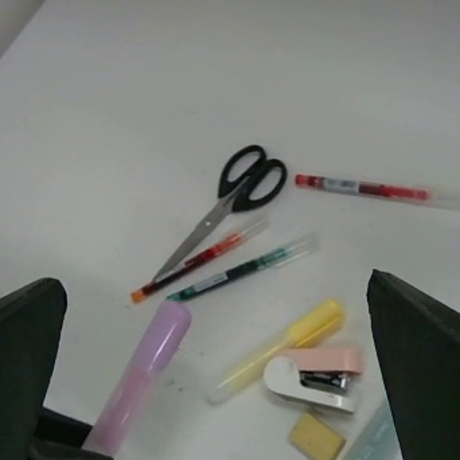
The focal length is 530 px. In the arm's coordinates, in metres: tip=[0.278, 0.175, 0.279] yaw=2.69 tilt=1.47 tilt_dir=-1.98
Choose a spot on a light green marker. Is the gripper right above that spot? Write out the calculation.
Light green marker: pixel (366, 459)
Going straight down, the gripper lands at: (374, 442)
Offset right in the picture: about -0.007 m
Offset up in the picture: about -0.009 m
Picture right, in the arm's axes = (cos(yaw), sin(yaw)) = (cos(2.69), sin(2.69)) = (-0.900, 0.436)
Picture up, in the arm's axes = (-sin(yaw), cos(yaw)) = (-0.436, -0.900)
Move = offset right * picture right + offset up * picture up = -0.007 * (-0.900, 0.436) + (-0.009) * (-0.436, -0.900) = (0.010, 0.005) m
Target = tip + move = (0.278, 0.175) + (0.010, 0.005) = (0.288, 0.180) m
Length of the move = sqrt(0.010^2 + 0.005^2) = 0.011 m
Lined up (within 0.02 m)? 0.011 < 0.02, so yes
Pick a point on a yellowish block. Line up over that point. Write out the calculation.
Yellowish block: pixel (319, 439)
Going straight down, the gripper lands at: (374, 442)
Offset right in the picture: about -0.036 m
Offset up in the picture: about 0.006 m
Picture right, in the arm's axes = (cos(yaw), sin(yaw)) = (cos(2.69), sin(2.69)) = (-0.900, 0.436)
Picture up, in the arm's axes = (-sin(yaw), cos(yaw)) = (-0.436, -0.900)
Move = offset right * picture right + offset up * picture up = -0.036 * (-0.900, 0.436) + 0.006 * (-0.436, -0.900) = (0.030, -0.021) m
Target = tip + move = (0.278, 0.175) + (0.030, -0.021) = (0.308, 0.154) m
Length of the move = sqrt(0.030^2 + (-0.021)^2) = 0.037 m
Already lined up (within 0.02 m)? 0.037 >= 0.02, so no
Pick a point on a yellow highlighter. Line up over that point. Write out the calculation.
Yellow highlighter: pixel (285, 343)
Going straight down, the gripper lands at: (374, 442)
Offset right in the picture: about -0.052 m
Offset up in the picture: about 0.071 m
Picture right, in the arm's axes = (cos(yaw), sin(yaw)) = (cos(2.69), sin(2.69)) = (-0.900, 0.436)
Picture up, in the arm's axes = (-sin(yaw), cos(yaw)) = (-0.436, -0.900)
Move = offset right * picture right + offset up * picture up = -0.052 * (-0.900, 0.436) + 0.071 * (-0.436, -0.900) = (0.016, -0.087) m
Target = tip + move = (0.278, 0.175) + (0.016, -0.087) = (0.294, 0.088) m
Length of the move = sqrt(0.016^2 + (-0.087)^2) = 0.088 m
Already lined up (within 0.02 m)? 0.088 >= 0.02, so no
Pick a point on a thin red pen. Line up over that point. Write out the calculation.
Thin red pen: pixel (379, 190)
Going straight down, the gripper lands at: (374, 442)
Offset right in the picture: about 0.033 m
Offset up in the picture: about 0.187 m
Picture right, in the arm's axes = (cos(yaw), sin(yaw)) = (cos(2.69), sin(2.69)) = (-0.900, 0.436)
Picture up, in the arm's axes = (-sin(yaw), cos(yaw)) = (-0.436, -0.900)
Move = offset right * picture right + offset up * picture up = 0.033 * (-0.900, 0.436) + 0.187 * (-0.436, -0.900) = (-0.111, -0.154) m
Target = tip + move = (0.278, 0.175) + (-0.111, -0.154) = (0.167, 0.021) m
Length of the move = sqrt((-0.111)^2 + (-0.154)^2) = 0.190 m
Already lined up (within 0.02 m)? 0.190 >= 0.02, so no
